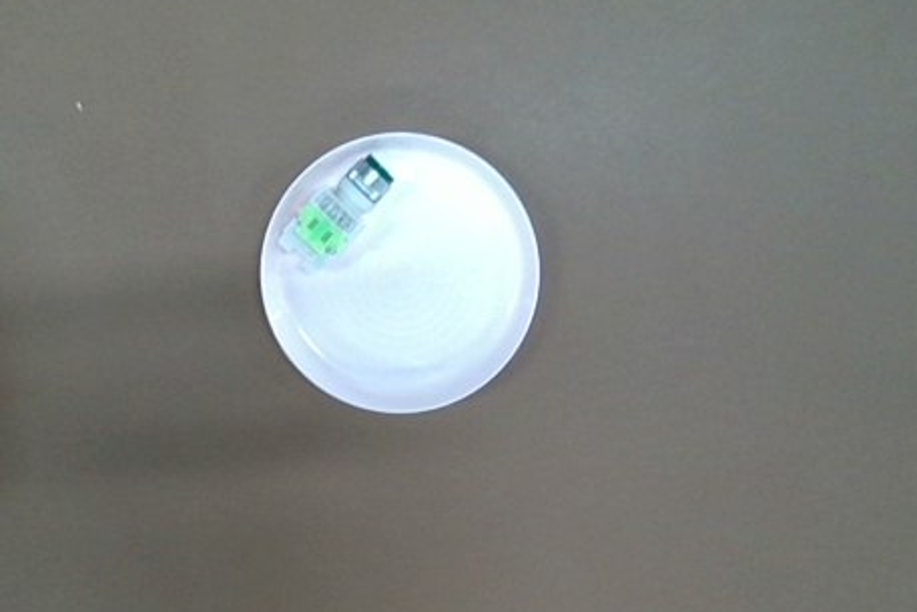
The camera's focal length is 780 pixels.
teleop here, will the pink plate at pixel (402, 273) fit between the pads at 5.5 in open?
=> no
